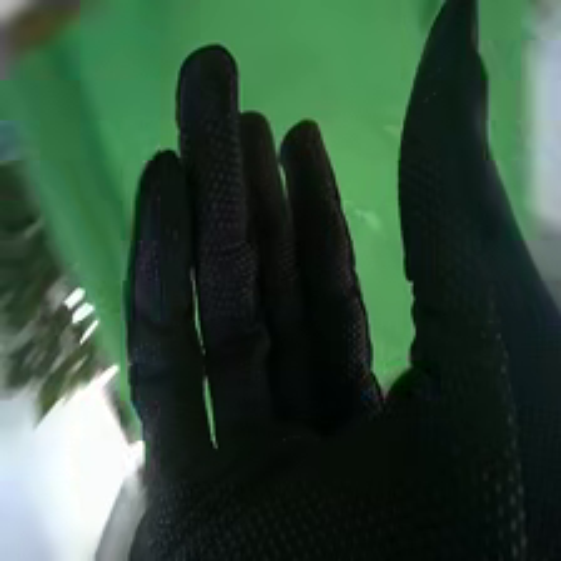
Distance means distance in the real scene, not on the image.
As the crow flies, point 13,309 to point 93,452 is 3.0 ft.
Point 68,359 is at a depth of 7.7 ft.
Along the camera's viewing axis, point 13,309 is 7.0 ft out.
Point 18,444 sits 7.2 ft from the camera.
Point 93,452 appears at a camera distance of 8.3 ft.
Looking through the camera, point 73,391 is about 7.8 ft away.
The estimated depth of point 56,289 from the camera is 7.5 ft.
